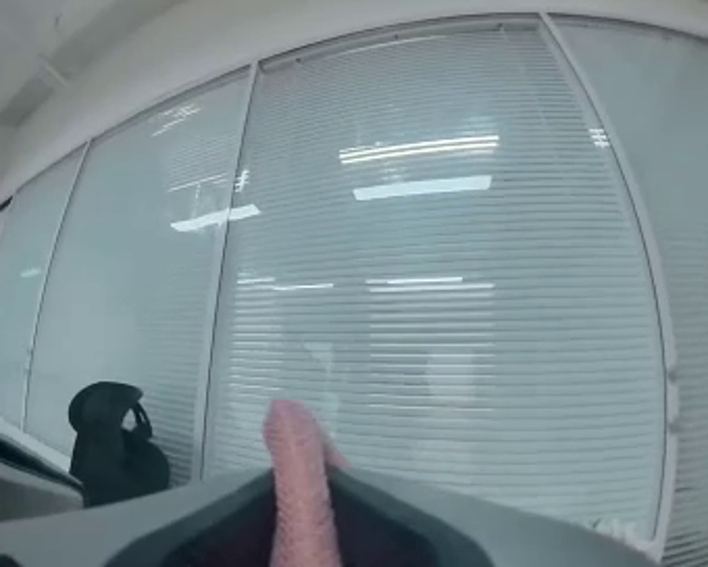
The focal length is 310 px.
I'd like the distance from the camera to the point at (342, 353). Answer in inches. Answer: 27.8 in or so.
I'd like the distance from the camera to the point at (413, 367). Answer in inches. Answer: 26.3 in or so.
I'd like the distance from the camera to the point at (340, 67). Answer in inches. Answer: 39.6 in or so.
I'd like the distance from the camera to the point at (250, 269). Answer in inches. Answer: 32.4 in or so.
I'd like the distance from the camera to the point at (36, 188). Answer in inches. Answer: 57.8 in or so.
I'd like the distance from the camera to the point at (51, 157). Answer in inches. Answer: 59.4 in or so.
